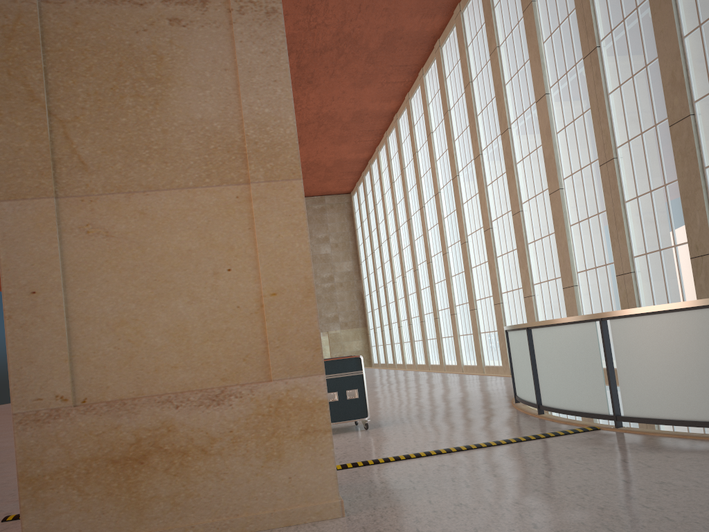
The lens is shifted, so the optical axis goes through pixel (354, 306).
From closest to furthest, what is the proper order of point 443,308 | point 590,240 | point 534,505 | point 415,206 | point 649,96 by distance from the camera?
point 534,505 → point 649,96 → point 590,240 → point 443,308 → point 415,206

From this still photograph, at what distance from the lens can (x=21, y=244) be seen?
236 inches

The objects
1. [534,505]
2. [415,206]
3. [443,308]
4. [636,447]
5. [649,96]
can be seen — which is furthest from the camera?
[415,206]

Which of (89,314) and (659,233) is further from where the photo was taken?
(659,233)

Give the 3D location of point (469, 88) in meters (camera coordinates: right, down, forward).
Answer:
(5.43, -10.26, 28.88)

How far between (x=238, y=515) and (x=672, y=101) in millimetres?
15385

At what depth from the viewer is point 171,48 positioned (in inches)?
253

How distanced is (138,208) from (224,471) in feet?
9.13

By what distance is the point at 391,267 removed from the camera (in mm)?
48189

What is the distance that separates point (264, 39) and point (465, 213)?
26.0 meters

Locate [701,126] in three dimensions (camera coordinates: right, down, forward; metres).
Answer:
(8.58, -4.44, 15.13)

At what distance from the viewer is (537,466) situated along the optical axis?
7416 millimetres

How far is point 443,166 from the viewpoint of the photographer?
34.2 m

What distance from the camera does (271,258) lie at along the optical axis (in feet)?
20.9

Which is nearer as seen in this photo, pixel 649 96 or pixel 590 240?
pixel 649 96

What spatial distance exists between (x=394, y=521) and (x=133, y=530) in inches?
99.2

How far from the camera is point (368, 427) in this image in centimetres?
1253

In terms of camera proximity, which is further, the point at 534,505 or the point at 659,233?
the point at 659,233

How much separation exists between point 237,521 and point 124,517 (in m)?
1.08

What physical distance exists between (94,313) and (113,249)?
0.66 m

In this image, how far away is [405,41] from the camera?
32219 mm

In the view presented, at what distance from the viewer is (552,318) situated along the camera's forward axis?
23.7m

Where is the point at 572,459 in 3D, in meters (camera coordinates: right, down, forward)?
(2.69, 1.89, 7.56)
